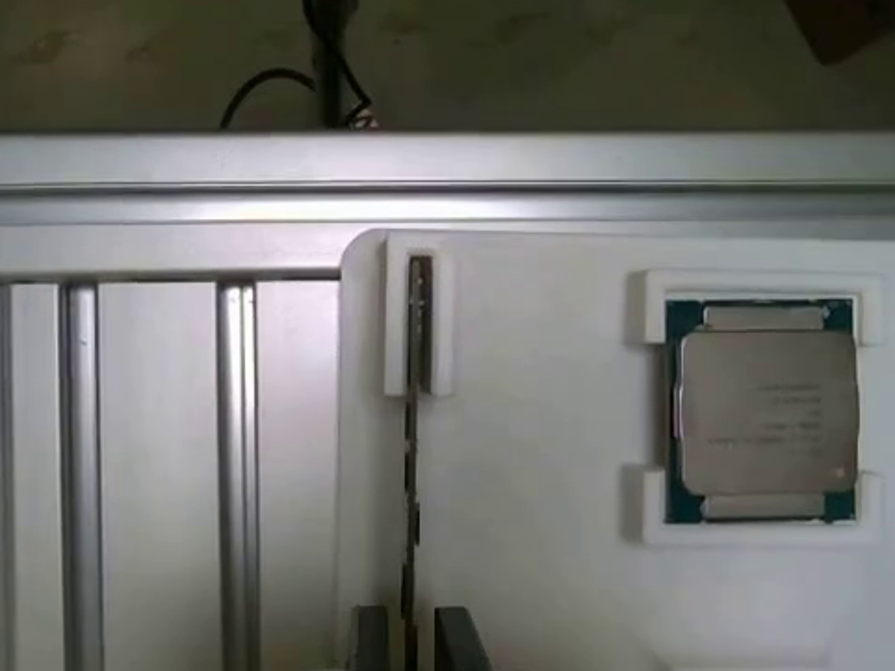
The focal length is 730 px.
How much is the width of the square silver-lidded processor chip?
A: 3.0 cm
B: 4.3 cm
B
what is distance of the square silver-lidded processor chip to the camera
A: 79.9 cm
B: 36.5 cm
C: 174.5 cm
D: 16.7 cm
D
